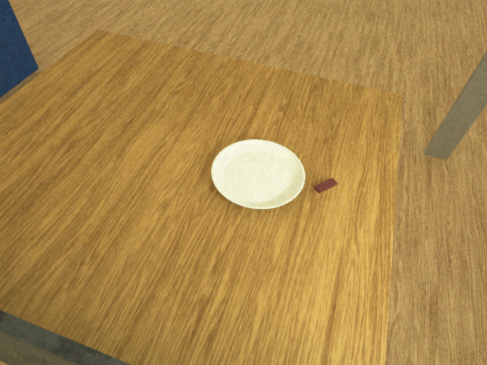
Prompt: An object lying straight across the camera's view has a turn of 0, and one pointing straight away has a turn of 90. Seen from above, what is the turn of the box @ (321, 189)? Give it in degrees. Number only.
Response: 31

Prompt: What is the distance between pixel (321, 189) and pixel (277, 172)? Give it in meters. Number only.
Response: 0.115

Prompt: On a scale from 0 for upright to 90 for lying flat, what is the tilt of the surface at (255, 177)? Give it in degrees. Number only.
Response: 90

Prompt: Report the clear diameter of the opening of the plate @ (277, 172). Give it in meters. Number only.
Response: 0.220

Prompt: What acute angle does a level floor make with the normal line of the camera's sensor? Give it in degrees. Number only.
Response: 49

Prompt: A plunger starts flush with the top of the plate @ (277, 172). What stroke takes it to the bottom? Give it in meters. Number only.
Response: 0.016

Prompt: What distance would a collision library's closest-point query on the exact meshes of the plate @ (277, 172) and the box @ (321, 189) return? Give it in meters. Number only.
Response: 0.028

